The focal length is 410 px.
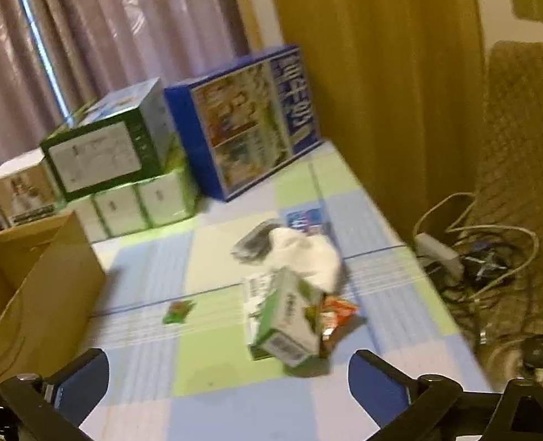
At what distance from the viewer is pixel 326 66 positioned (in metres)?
0.88

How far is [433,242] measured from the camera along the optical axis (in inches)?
36.80

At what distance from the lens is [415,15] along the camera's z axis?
33.22 inches

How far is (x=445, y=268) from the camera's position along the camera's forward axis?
88.2 cm

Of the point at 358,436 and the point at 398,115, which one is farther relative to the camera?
the point at 398,115

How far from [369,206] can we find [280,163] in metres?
0.25

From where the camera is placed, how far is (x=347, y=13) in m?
0.82

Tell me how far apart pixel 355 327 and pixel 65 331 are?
36.8 cm

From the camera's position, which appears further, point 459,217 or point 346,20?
point 459,217

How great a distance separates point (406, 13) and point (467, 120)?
1.085 ft

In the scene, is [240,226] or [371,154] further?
[371,154]

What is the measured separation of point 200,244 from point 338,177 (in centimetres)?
28.3

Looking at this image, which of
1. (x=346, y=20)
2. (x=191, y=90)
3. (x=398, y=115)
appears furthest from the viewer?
(x=398, y=115)

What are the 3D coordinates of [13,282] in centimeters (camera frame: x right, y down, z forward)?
(-46.5, 10.6, 64.2)

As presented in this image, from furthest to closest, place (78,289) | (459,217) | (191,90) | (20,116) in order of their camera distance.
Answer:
(20,116) → (459,217) → (191,90) → (78,289)

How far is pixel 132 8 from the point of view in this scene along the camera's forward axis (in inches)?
56.09

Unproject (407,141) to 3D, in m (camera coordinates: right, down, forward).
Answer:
(0.342, -0.199, 0.990)

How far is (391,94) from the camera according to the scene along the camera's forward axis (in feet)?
3.04

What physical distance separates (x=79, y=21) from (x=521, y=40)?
5.040 feet

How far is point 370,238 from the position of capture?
583mm

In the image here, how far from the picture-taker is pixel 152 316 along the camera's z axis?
0.54 meters

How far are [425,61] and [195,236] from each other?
0.68m

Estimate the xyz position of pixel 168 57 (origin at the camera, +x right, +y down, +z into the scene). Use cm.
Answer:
(-40.0, -66.6, 155.5)
